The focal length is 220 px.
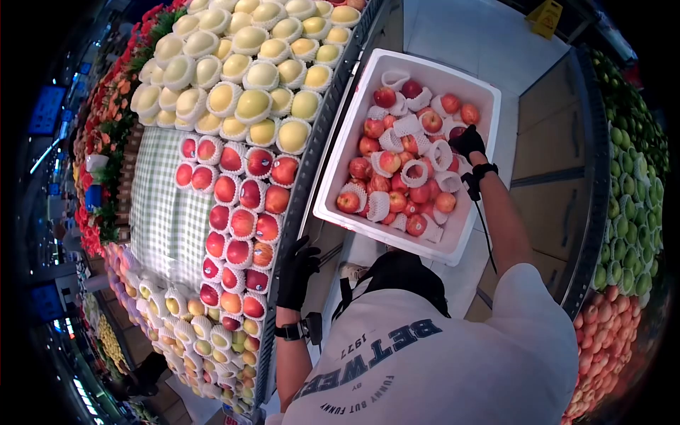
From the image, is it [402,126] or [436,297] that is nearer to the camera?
[436,297]

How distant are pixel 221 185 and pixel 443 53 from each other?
1.82 metres

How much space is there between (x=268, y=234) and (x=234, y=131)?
0.30 metres

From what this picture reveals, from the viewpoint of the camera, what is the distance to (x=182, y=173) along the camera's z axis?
20.51 inches

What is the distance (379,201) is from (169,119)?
746 mm

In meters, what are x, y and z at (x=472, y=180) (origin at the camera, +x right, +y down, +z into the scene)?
(0.302, -0.103, 0.470)

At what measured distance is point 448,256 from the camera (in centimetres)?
58.6

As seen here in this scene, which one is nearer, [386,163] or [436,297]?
[436,297]

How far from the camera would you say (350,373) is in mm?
243

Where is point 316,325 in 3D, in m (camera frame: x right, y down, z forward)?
(-0.070, 0.221, 0.429)

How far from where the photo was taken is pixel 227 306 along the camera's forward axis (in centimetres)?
58.9

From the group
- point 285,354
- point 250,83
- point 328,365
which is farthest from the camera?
point 250,83

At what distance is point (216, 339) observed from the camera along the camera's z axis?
0.56 meters

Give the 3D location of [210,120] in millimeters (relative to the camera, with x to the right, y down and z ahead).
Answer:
(-380, -280, 466)

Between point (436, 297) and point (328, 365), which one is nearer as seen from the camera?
point (328, 365)

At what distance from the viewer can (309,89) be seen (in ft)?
1.72

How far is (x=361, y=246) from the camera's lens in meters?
1.54

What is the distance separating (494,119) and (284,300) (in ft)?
2.53

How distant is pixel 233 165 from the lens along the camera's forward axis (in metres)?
0.54

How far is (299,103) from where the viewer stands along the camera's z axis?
0.52 m

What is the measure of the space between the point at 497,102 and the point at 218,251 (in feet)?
3.27

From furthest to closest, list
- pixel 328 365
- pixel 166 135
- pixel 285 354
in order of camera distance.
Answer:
pixel 166 135 > pixel 285 354 > pixel 328 365

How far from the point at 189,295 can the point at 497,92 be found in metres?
1.29
